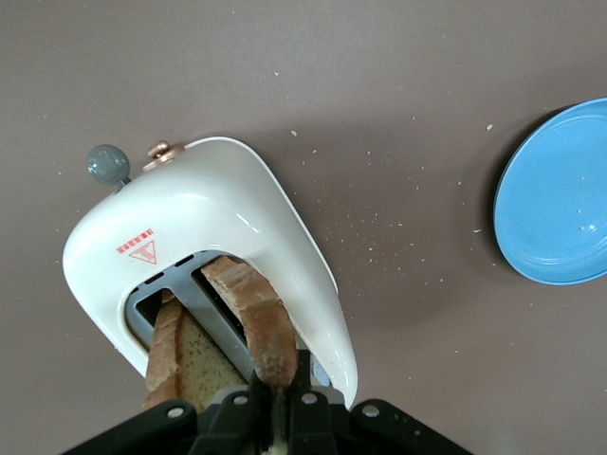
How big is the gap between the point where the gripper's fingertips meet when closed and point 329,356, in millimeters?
43

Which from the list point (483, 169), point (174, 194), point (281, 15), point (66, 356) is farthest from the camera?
point (66, 356)

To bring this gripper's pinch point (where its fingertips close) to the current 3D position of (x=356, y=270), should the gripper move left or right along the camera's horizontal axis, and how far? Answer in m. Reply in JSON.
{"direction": "right", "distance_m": 0.065}

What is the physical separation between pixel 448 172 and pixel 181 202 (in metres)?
0.296

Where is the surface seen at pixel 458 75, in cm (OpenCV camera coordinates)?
(14.5, -14.9, 34.8)

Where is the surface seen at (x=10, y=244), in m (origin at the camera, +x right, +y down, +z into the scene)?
(-0.300, 0.013, 0.369)

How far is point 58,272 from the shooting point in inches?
15.09

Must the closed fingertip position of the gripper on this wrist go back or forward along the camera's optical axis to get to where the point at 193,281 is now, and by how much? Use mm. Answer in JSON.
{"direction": "forward", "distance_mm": 25}

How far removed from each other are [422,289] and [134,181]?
1.106 ft

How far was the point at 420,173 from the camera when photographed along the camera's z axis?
378 millimetres

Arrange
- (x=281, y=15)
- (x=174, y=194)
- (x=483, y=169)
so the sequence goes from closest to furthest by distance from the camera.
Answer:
(x=174, y=194) → (x=281, y=15) → (x=483, y=169)

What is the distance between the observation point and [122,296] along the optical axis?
0.680ft

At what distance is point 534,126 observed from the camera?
370mm

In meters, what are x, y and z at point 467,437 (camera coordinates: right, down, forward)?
(0.228, 0.293, 0.517)

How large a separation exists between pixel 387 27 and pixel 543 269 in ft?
1.025

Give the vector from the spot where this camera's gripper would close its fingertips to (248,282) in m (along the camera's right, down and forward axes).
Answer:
(-0.014, -0.041, -0.011)

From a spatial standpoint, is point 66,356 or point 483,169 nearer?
point 483,169

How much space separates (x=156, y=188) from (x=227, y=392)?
9.9 cm

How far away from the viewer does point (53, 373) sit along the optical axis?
42.5cm

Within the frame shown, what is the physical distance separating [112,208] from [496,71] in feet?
1.162

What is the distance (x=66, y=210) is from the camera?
362mm

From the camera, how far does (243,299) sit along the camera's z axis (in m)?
0.146

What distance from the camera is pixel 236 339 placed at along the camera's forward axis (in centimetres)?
20.1

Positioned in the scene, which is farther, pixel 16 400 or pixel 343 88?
pixel 16 400

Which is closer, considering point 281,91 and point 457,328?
point 281,91

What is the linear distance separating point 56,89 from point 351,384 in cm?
34.8

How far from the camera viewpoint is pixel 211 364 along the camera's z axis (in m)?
0.191
